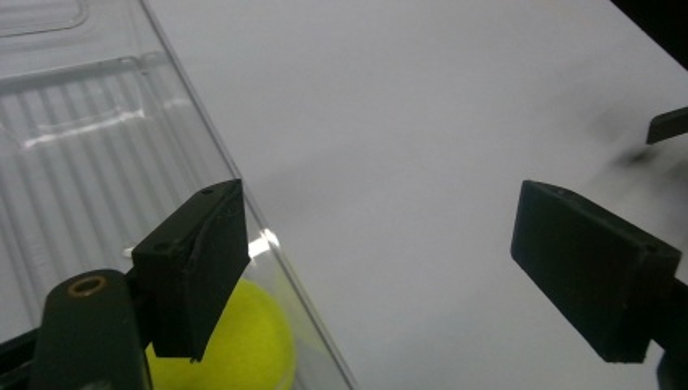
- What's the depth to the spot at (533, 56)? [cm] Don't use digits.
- Thirty-seven centimetres
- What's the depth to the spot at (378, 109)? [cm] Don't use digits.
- Twenty-seven centimetres
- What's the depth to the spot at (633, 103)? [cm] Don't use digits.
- Thirty-eight centimetres
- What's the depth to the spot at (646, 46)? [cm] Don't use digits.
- Forty-four centimetres
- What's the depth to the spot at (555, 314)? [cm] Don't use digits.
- Twenty-four centimetres
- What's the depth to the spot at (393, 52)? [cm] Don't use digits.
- Thirty-one centimetres
